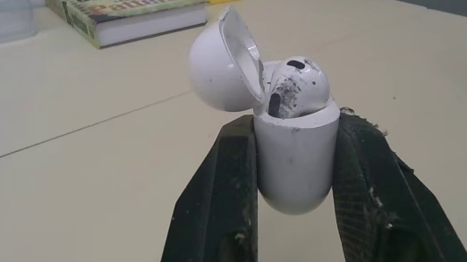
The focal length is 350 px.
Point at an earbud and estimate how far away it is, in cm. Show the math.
Position in the image: (298, 83)
Edge pixels: (298, 56), (298, 116)
Apparent size = 116 − 56 = 60 px
Physical size ≈ 1.4 cm
Depth = focal length × physical size ÷ apparent size = 350 × 1.4 ÷ 60 = 8.2 cm
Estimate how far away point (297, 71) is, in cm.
7.8
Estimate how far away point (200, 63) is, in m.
0.073
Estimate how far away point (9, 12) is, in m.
0.420
